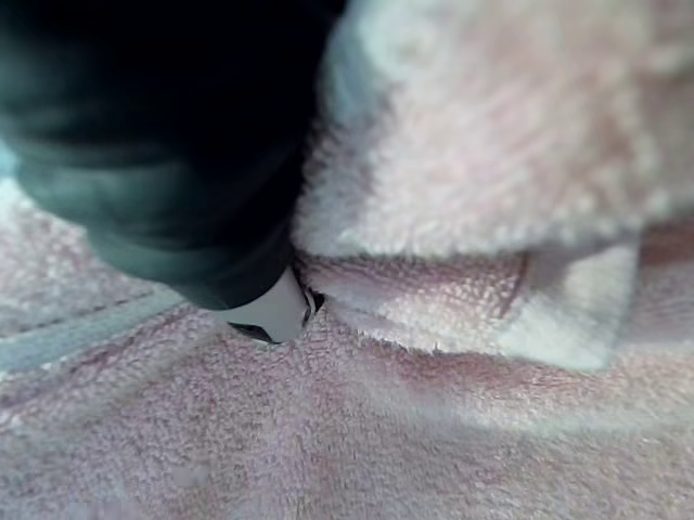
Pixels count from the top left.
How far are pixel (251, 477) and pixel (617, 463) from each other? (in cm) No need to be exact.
12 cm or so.

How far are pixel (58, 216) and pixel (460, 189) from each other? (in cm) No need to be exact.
8 cm or so.

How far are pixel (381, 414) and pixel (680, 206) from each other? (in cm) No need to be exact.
10 cm or so.

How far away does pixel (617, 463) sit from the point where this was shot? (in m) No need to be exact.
Estimated at 0.11 m.

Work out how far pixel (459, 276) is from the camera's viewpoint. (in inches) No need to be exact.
About 3 in.

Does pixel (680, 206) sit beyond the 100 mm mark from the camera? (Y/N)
N

